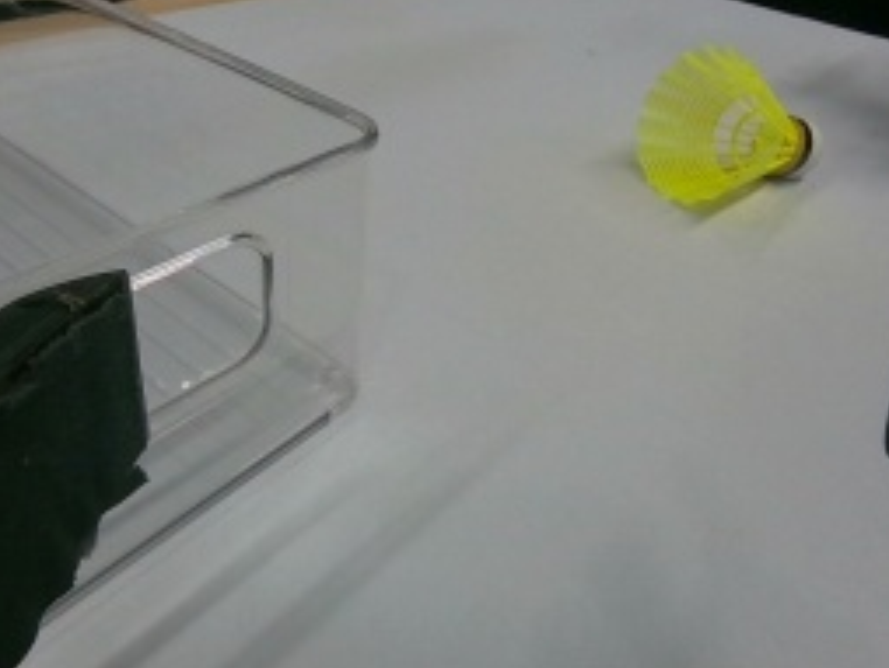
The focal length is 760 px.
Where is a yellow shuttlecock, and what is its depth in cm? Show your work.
Pixel: (726, 141)
Edge pixels: (657, 187), (769, 87)
Size in pixels = √((769 − 657)² + (187 − 87)²) = 150 px
True size ≈ 6.2 cm
Distance = focal length × true size / size in pixels = 760 × 6.2 / 150 = 31.4 cm
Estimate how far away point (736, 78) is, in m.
0.316
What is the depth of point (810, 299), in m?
0.272
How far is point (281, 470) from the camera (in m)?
0.187
